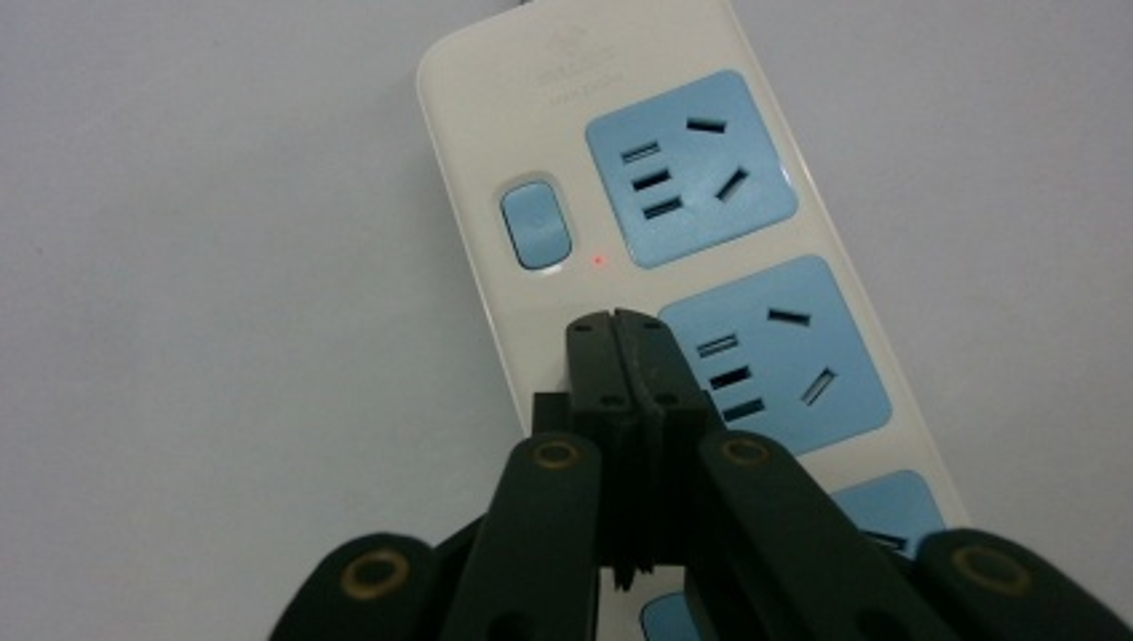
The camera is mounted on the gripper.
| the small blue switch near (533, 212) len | 2 cm |
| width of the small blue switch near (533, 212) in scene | 1 cm |
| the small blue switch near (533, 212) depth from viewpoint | 12 cm |
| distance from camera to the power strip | 12 cm |
